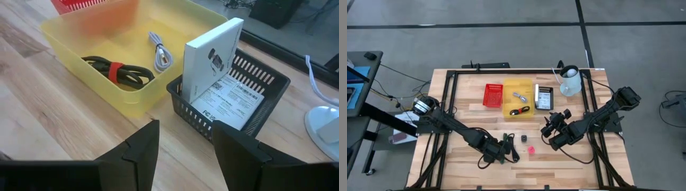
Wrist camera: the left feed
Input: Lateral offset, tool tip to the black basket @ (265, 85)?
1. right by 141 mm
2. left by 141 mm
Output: 1
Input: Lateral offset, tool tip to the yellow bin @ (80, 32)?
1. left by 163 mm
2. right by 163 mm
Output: 1
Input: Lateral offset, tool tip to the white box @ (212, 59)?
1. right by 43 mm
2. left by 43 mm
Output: 1
